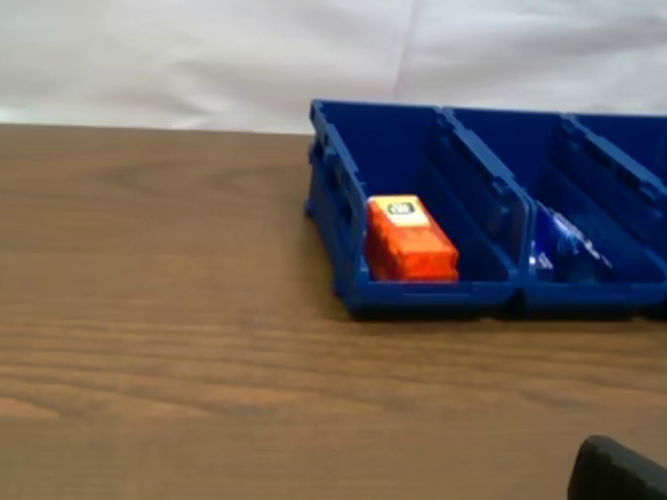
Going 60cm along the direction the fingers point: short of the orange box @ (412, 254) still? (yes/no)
no
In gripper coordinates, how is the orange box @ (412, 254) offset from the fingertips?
8.4cm right, 11.0cm down, 27.5cm forward
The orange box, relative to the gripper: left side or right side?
right
